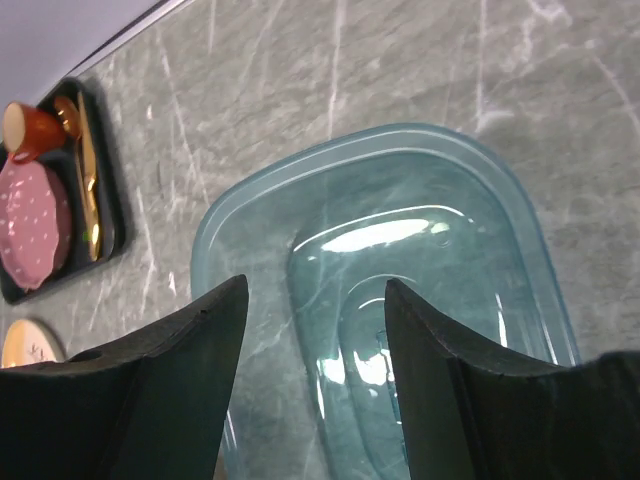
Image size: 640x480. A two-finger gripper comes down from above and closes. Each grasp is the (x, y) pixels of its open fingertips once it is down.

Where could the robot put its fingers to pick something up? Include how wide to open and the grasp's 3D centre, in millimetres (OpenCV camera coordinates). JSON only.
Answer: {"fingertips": [[219, 195], [243, 235]], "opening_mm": 44, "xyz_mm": [-83, -20, 339]}

